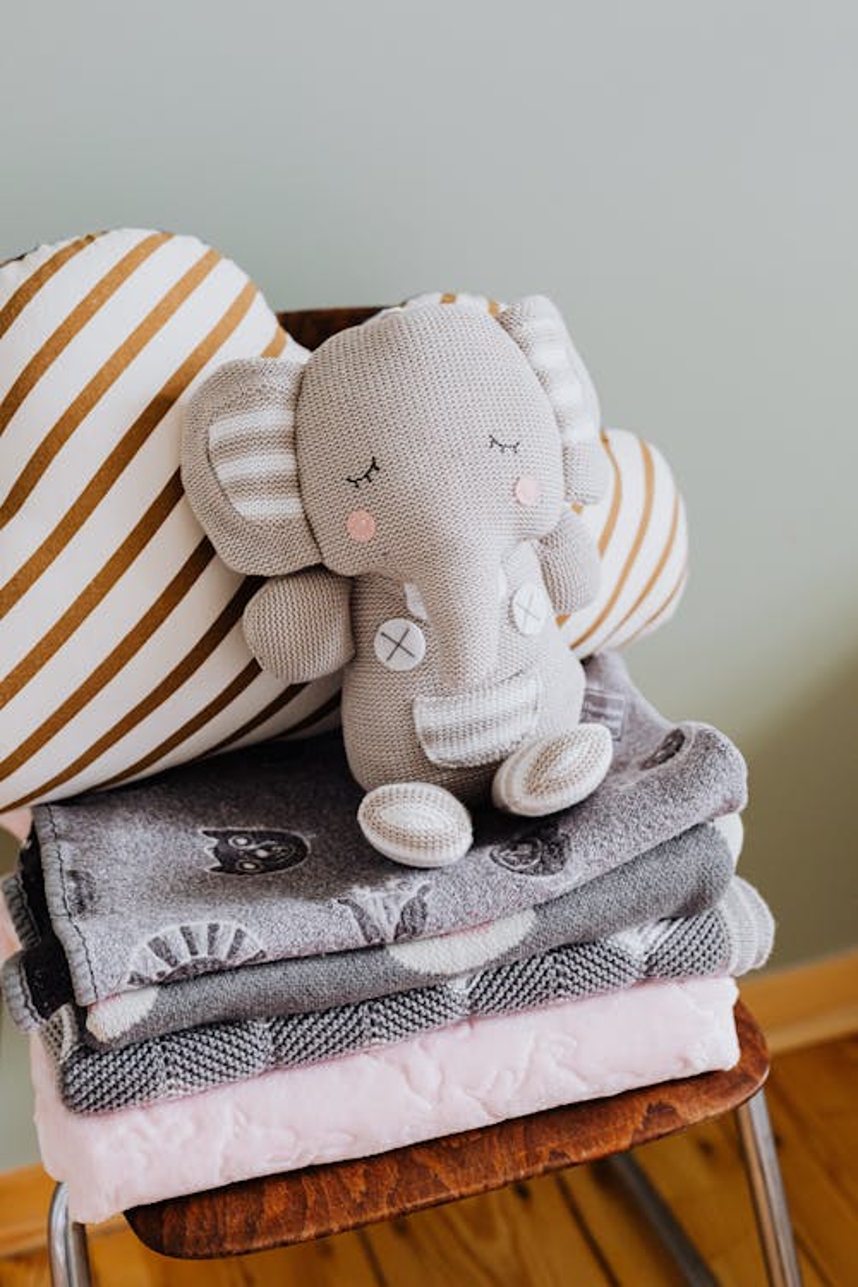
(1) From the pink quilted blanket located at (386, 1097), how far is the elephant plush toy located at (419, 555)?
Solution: 27.2 cm
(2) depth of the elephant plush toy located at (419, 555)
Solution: 113.2 cm
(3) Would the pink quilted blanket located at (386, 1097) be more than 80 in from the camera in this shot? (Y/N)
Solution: N
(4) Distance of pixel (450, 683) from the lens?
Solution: 115.1 cm
